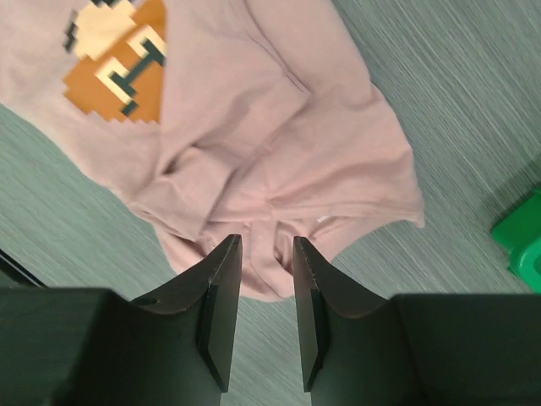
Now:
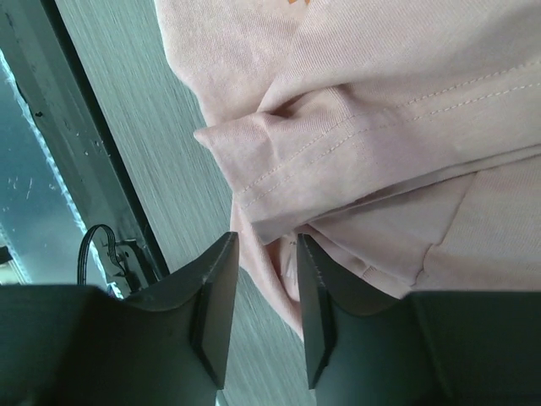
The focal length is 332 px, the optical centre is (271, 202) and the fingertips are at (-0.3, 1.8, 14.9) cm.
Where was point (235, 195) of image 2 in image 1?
[167, 221]
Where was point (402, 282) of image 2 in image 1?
[267, 220]
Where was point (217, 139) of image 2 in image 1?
[143, 198]
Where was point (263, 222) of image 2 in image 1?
[189, 227]
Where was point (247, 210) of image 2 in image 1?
[177, 225]
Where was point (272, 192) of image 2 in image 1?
[185, 210]
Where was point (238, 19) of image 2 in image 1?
[123, 141]
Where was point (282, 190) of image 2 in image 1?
[189, 206]
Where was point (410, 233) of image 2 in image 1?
[255, 192]
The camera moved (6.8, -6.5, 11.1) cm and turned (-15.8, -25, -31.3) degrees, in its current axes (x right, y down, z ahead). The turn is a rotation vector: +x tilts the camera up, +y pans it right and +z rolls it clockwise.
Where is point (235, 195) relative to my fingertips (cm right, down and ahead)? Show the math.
Same point in image 1: (167, 221)
Lens distortion: small
With the camera's turn undone = (167, 221) rotated by (15.8, 25, 31.3) degrees = (339, 114)
Shift in x = 339 - 235 = 104 px
Pixels from centre = 339 - 271 = 68 px
Depth = (focal length * move right - pixels from centre * move ahead) / shift = (332 * 6.8 - 68 * 11.1) / 104 = (2257.6 - 754.8) / 104 = 1502.8 / 104 = 14.4 cm
Right of the camera = (x - centre x) * depth / focal length = (235 - 271) * 14.4 / 332 = -1.6 cm
Down from the camera = (y - centre y) * depth / focal length = (195 - 202) * 14.4 / 332 = -0.3 cm
From the fingertips = (right, down, depth) - fingertips = (-1.6, -0.3, 14.4) - (-0.3, 1.8, 14.9) = (-1.3, -2.1, -0.5) cm
Between the fingers? maybe
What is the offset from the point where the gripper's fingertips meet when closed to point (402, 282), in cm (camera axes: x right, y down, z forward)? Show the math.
Same point in image 1: (267, 220)
Lens distortion: small
With the camera's turn undone = (267, 220) rotated by (15.8, 25, 31.3) degrees = (432, 165)
Shift in y = 165 - 282 = -117 px
Pixels from centre = 165 - 202 = -37 px
Depth = (focal length * move down - pixels from centre * move ahead) / shift = (332 * (-6.5) - (-37) * 11.1) / (-117) = (-2158 - (-410.7)) / (-117) = -1747.3 / (-117) = 14.9 cm
Right of the camera = (x - centre x) * depth / focal length = (402 - 271) * 14.9 / 332 = 5.9 cm
Down from the camera = (y - centre y) * depth / focal length = (282 - 202) * 14.9 / 332 = 3.6 cm
From the fingertips = (right, down, depth) - fingertips = (5.9, 3.6, 14.9) - (-0.3, 1.8, 14.9) = (6.2, 1.8, 0.0) cm
Between the fingers? no
